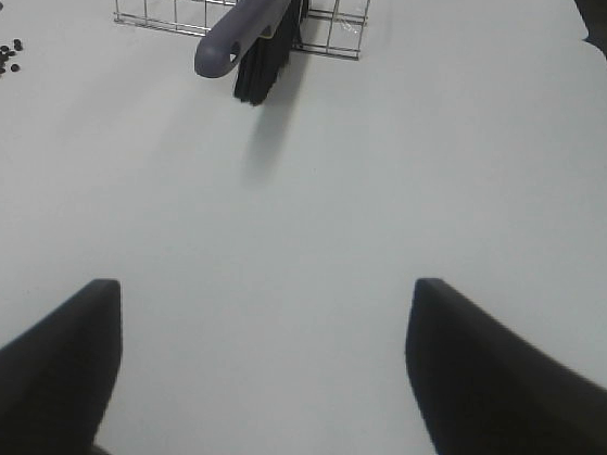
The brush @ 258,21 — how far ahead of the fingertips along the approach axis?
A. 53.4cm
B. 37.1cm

B. 37.1cm

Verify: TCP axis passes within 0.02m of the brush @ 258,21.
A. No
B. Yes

A. No

